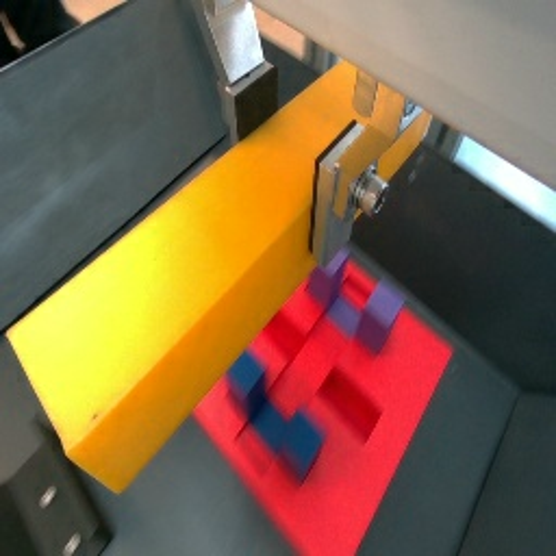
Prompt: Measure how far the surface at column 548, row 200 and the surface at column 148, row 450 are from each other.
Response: Best guess: 44.1 centimeters.

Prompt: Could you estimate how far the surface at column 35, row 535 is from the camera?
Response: The surface at column 35, row 535 sits about 34.8 centimeters away.

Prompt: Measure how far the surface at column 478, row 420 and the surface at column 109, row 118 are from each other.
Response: I get 59.3 centimeters.

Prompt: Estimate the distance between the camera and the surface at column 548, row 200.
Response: 36.9 centimeters from the camera.

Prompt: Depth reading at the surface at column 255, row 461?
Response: About 34.3 centimeters.

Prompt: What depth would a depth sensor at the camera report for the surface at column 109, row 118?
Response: It's roughly 51.0 centimeters from the lens.

